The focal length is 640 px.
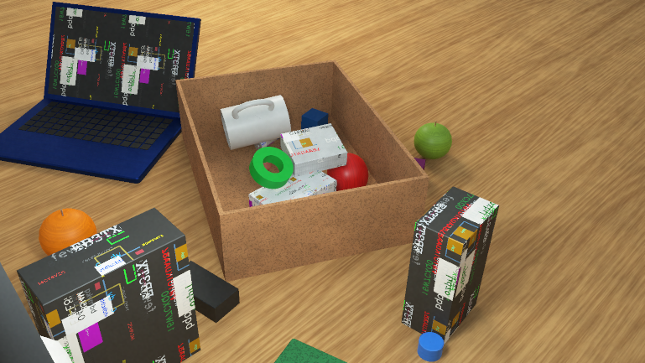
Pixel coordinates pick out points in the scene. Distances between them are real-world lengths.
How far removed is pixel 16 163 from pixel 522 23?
1272mm

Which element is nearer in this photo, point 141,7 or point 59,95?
point 59,95

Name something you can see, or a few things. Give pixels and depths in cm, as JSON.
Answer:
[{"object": "box", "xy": [212, 293], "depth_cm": 84.2}, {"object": "laptop", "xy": [105, 94], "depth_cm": 126.8}, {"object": "block", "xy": [314, 118], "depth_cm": 119.6}]

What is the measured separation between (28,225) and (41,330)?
366mm

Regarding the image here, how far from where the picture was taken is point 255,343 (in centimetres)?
81.3

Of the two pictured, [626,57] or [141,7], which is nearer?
[626,57]

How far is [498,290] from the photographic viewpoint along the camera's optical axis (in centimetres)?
90.0

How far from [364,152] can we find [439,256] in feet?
1.354

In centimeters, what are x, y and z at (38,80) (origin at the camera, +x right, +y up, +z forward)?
(-61.5, 21.9, 138.3)

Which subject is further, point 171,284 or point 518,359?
point 518,359

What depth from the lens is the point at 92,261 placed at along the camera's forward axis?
653 mm

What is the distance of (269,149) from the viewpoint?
37.76 inches

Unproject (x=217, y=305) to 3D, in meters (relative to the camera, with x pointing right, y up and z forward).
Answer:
(-0.135, -0.160, 0.825)

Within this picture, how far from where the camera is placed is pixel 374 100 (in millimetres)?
1342

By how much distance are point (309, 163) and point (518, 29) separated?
0.948 metres

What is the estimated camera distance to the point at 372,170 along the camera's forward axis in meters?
1.106

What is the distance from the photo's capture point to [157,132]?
119.6 cm

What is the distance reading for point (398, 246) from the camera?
38.23 inches
